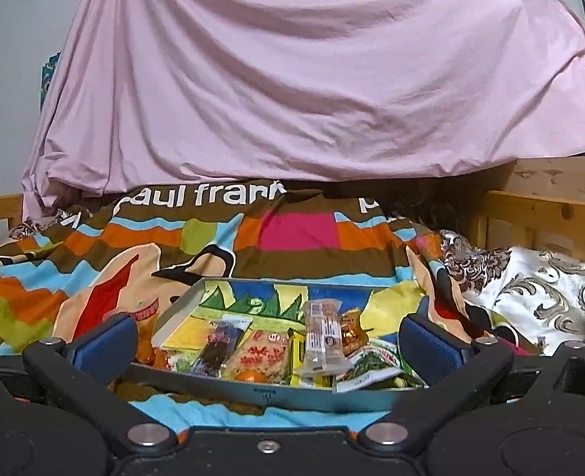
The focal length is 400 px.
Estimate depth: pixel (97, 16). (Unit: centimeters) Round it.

98

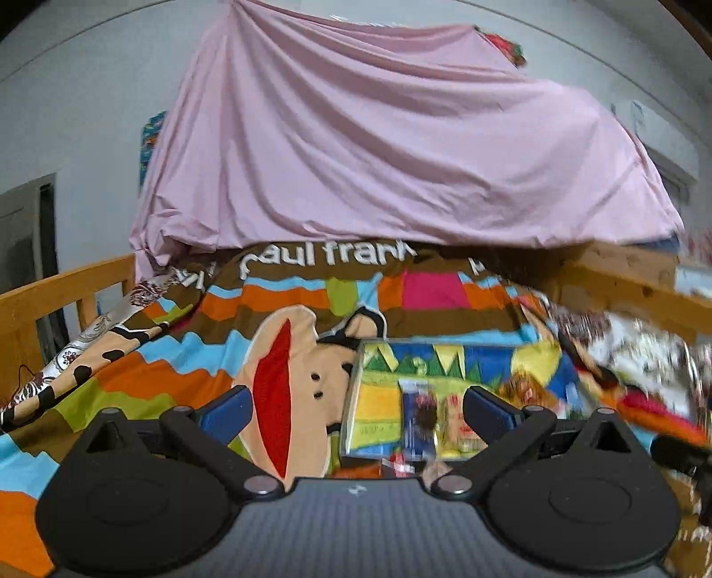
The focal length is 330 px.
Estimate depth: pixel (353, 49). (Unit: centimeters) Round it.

70

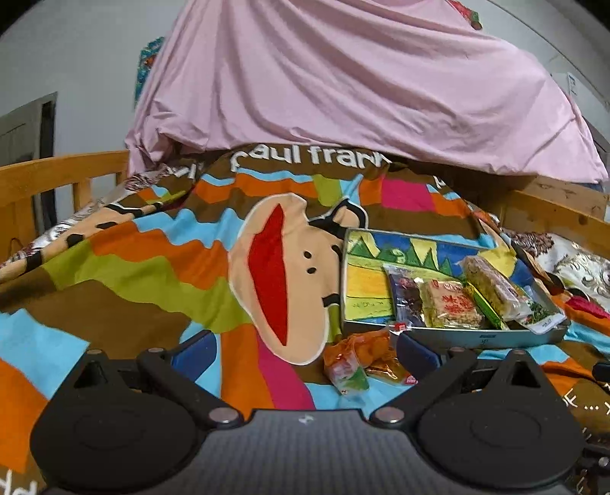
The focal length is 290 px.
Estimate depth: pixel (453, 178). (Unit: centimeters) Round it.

92

